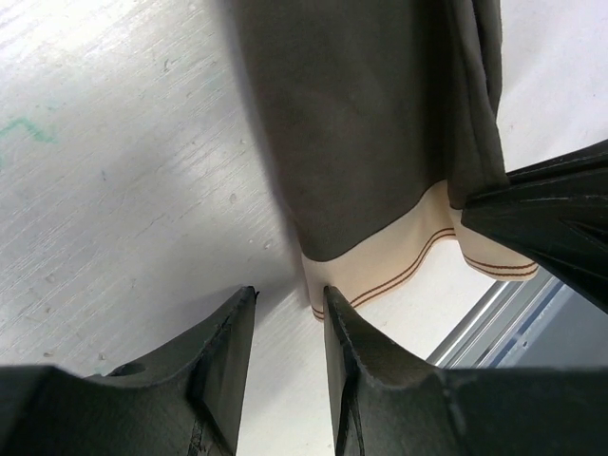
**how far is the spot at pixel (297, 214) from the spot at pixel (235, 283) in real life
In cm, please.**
3.7 centimetres

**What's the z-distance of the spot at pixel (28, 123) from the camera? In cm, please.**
9.8 centimetres

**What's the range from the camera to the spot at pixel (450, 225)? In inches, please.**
7.2 inches

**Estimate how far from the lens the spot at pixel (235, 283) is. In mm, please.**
146 millimetres

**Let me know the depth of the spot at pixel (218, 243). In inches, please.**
5.4 inches

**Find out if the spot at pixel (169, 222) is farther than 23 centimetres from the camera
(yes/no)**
no

